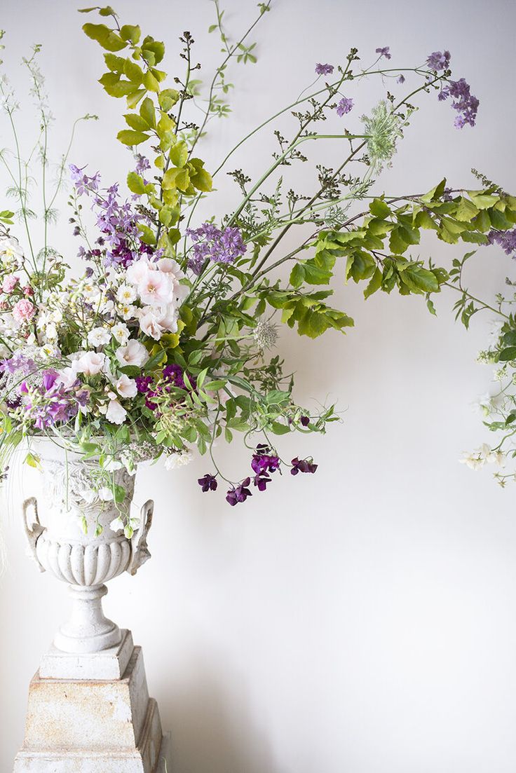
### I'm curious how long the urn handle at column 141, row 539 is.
approx. 0.15 meters

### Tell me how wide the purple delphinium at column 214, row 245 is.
approx. 0.07 meters

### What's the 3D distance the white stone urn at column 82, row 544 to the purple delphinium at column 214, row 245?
approx. 0.61 meters

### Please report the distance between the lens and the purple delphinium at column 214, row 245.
approx. 1.95 meters

